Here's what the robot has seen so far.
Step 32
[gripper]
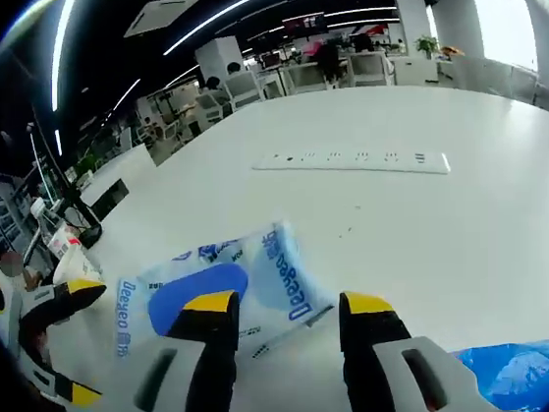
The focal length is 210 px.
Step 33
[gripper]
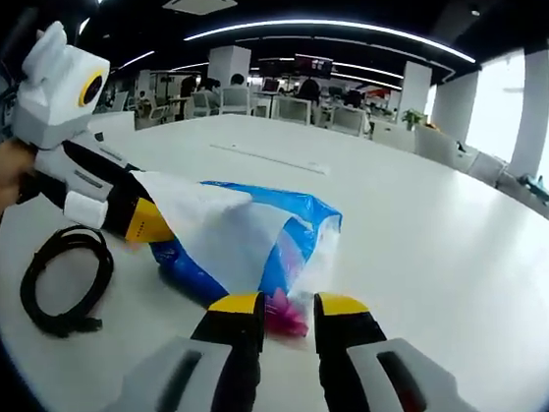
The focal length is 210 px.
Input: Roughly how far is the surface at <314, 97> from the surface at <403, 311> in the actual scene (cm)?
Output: Approx. 303.6 centimetres
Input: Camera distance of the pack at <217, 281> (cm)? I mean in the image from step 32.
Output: Approx. 16.8 centimetres
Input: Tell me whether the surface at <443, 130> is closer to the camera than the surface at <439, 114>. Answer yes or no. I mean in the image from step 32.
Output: Yes
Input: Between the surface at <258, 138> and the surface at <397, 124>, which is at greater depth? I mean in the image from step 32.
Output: The surface at <258, 138>
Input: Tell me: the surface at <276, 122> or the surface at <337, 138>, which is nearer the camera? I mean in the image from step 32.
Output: The surface at <337, 138>
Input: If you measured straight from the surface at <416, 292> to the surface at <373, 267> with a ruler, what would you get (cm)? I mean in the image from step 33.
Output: Approx. 5.2 centimetres
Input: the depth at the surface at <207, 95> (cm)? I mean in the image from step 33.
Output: Approx. 287.4 centimetres
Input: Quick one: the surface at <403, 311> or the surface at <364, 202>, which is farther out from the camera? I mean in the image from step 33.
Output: The surface at <364, 202>
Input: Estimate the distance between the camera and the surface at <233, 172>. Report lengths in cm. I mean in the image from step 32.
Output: Approx. 37.0 centimetres
